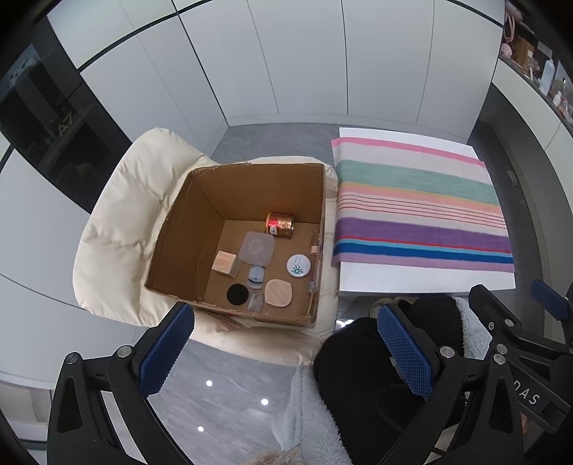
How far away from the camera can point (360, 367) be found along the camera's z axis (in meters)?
0.311

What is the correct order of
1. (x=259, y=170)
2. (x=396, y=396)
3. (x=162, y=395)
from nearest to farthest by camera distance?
(x=396, y=396), (x=259, y=170), (x=162, y=395)

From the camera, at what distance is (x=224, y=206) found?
56.2 centimetres

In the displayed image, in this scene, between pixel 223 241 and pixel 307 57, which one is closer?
pixel 223 241

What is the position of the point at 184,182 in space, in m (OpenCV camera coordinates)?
(-0.216, -0.128, 0.431)

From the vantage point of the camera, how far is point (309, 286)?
504mm

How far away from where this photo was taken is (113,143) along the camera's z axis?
65.7 centimetres

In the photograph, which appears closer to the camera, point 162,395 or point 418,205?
point 418,205

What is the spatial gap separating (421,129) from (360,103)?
461 millimetres

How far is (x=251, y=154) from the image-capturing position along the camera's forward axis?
1330 millimetres

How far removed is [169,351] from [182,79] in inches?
55.43

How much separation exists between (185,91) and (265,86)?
19.84 inches

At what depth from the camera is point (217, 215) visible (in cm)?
58.9

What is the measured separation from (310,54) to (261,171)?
1.024m

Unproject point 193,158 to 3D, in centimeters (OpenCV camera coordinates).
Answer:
(-25.3, -23.1, 54.7)

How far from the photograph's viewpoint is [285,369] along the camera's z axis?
2.659ft

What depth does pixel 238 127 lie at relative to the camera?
1.492 m
